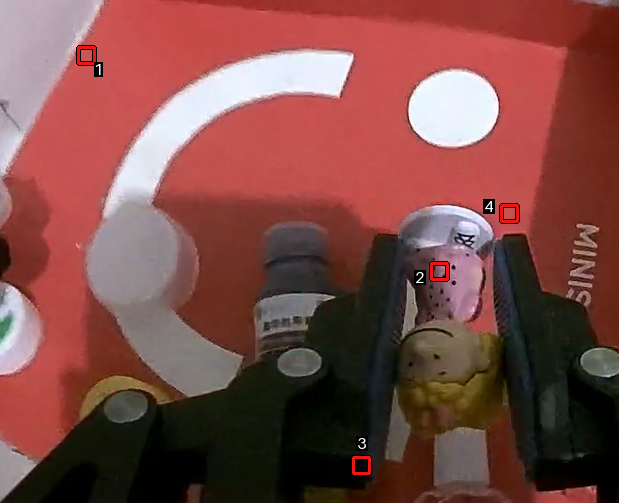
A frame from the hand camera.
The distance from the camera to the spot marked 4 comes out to 0.17 metres.
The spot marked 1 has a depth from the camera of 0.25 metres.
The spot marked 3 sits 0.07 metres from the camera.
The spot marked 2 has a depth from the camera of 0.11 metres.
